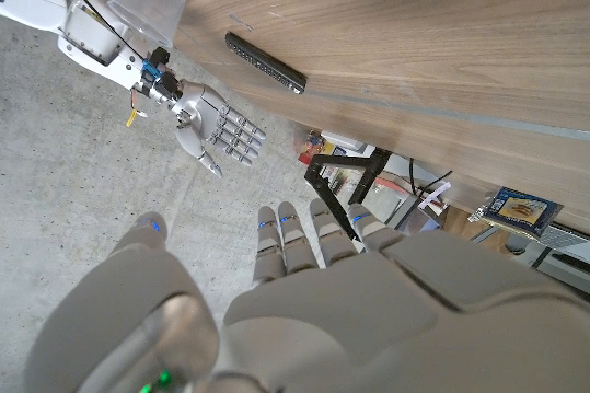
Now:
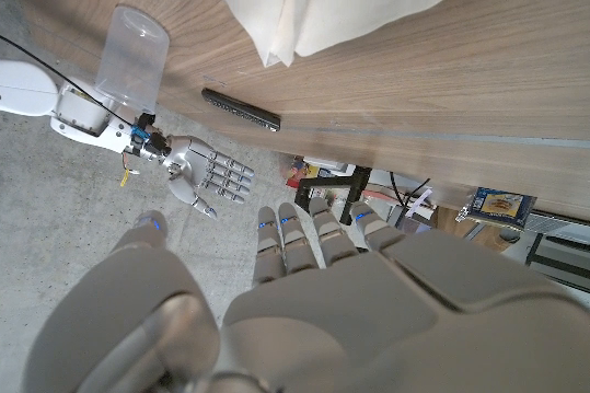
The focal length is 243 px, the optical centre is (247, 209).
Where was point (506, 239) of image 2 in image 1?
[510, 249]
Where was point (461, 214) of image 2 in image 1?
[475, 214]
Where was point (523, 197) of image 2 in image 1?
[548, 205]
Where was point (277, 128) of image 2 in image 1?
[301, 90]
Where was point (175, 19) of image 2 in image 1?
out of view
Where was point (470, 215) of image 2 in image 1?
[485, 216]
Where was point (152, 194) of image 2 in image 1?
[161, 146]
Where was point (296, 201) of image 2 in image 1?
[306, 177]
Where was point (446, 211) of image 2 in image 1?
[456, 212]
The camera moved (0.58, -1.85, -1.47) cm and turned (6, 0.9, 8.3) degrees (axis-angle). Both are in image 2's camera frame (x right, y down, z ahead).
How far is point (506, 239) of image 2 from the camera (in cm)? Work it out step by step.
Match in image 1: (510, 249)
Lens distortion: small
Corrected for the turn = (510, 249) rotated by (-6, -0.9, -8.3) degrees = (510, 236)
Shift in x = 510 - 506 = 4 px, too small to triangulate
Depth: about 131.0 cm
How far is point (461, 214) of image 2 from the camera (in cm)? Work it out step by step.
Match in image 1: (475, 214)
Lens distortion: small
Corrected for the turn = (475, 214) rotated by (-6, -0.9, -8.3) degrees = (468, 207)
Shift in x = 468 - 461 = 7 px, too small to triangulate
Depth: about 65.6 cm
